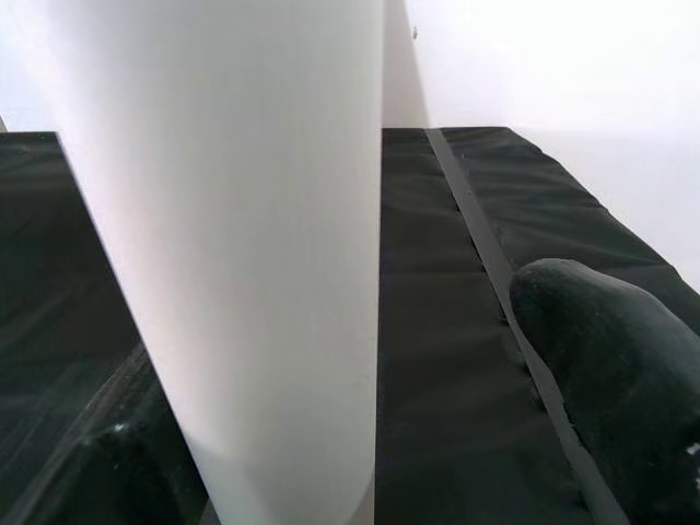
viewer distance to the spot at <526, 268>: 103 mm
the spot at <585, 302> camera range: 74 mm
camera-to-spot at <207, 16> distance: 43 mm
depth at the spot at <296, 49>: 44 mm
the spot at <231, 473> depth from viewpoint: 63 mm
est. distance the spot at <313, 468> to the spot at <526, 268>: 68 mm
